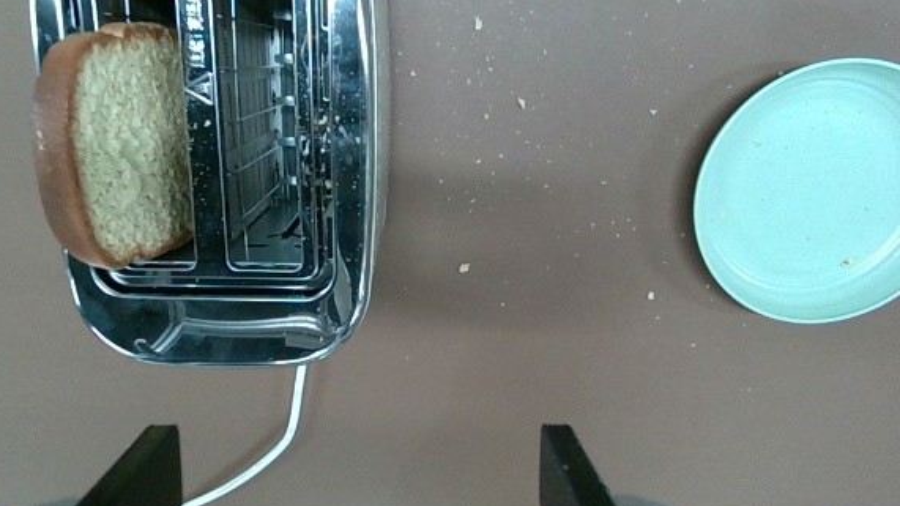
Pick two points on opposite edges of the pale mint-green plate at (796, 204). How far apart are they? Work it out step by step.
Actual span ~ 19.2 cm
Opposite edges: (796, 71), (796, 322)
Span in the image = 322 - 71 = 251 px
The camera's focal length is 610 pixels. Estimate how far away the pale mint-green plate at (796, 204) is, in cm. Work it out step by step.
Distance from the camera = focal length * actual span / span in the image = 610 * 19.2 / 251 = 46.7 cm
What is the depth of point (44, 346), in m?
0.50
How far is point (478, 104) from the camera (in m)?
0.45
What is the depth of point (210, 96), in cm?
27.3
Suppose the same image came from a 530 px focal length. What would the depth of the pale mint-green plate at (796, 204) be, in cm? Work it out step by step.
Distance from the camera = focal length * actual span / span in the image = 530 * 19.2 / 251 = 40.5 cm
